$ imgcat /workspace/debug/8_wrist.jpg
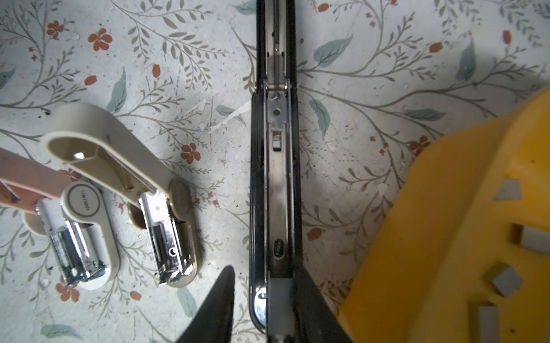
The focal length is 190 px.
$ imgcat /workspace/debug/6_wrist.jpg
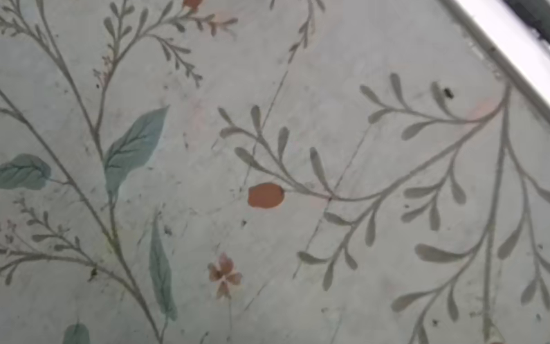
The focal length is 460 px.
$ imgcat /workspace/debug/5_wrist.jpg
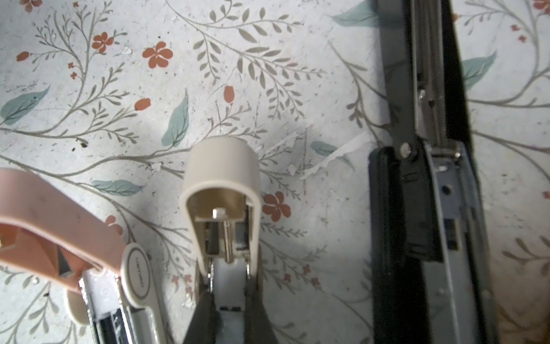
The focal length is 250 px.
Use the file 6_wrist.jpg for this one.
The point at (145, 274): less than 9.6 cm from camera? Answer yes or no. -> no
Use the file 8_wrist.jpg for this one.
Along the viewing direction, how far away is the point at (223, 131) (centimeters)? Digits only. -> 13.8
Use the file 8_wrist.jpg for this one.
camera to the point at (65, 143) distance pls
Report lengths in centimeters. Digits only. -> 7.1
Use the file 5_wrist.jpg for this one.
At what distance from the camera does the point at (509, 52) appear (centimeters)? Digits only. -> 15.6
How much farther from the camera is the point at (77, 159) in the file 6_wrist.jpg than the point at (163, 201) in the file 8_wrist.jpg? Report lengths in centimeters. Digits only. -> 3.3
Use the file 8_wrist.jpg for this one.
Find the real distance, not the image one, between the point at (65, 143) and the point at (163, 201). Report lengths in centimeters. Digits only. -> 5.5
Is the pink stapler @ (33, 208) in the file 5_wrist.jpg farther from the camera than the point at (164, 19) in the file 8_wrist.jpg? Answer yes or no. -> no
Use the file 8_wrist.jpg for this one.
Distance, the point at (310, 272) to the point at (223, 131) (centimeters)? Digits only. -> 11.0
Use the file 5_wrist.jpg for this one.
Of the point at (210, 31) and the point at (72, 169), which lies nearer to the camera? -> point at (72, 169)
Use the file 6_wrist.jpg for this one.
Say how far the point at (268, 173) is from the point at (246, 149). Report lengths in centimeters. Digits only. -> 1.0
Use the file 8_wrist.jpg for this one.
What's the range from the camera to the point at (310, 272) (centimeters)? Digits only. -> 13.3
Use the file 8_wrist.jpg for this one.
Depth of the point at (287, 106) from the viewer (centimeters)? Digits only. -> 11.4
